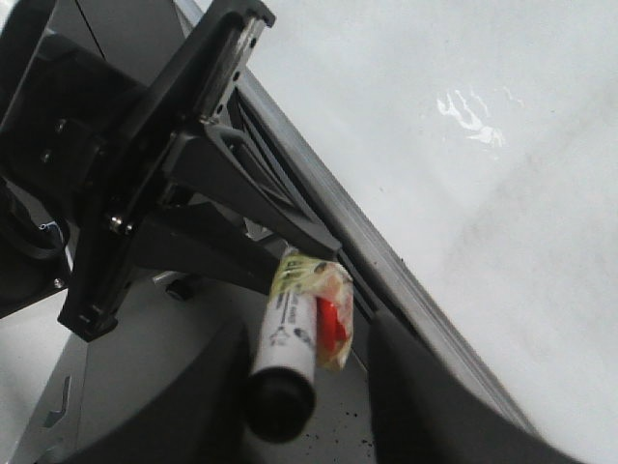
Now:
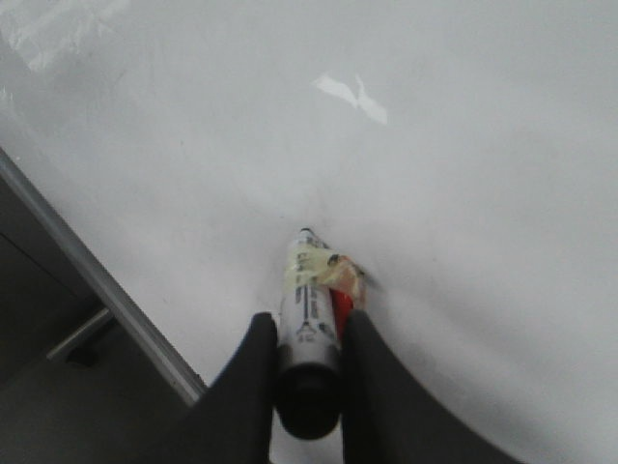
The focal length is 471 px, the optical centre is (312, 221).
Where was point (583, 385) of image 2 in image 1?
out of view
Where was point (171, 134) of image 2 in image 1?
[433, 34]
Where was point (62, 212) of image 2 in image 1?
[283, 107]
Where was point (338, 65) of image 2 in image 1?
out of view
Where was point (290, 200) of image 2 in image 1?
[566, 95]
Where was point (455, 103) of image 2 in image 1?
out of view
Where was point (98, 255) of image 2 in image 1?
[314, 146]
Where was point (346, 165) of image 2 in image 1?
out of view
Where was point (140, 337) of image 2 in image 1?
[345, 220]
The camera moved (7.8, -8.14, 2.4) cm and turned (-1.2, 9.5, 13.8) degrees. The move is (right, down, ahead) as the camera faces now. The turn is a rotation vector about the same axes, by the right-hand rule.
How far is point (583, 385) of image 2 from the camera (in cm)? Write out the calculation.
In image 1: out of view, so can't triangulate
Estimated depth ≈ 16.0 cm
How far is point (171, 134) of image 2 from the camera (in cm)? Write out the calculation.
In image 1: (433, 34)
Lens distortion: small
Corrected for the turn = (433, 34) rotated by (1.2, -9.5, -13.8) degrees = (306, 12)
Parallax in x = 306 − 171 = 135 px
Pixels from centre = 306 − 312 = -6 px
Depth = (focal length × move right − pixels from centre × move ahead) / parallax = (471 × 7.8 − (-6) × 2.4) / 135 = (3673.8 − (-14.4)) / 135 = 3688.2 / 135 = 27.3 cm
